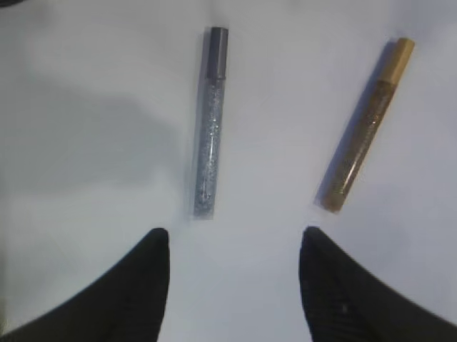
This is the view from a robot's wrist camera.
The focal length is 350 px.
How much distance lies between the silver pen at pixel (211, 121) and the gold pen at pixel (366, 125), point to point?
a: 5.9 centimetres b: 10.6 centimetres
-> b
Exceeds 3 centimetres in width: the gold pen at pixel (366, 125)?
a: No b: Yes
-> a
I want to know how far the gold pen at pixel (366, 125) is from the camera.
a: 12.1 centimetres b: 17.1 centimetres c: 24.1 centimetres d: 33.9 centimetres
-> c
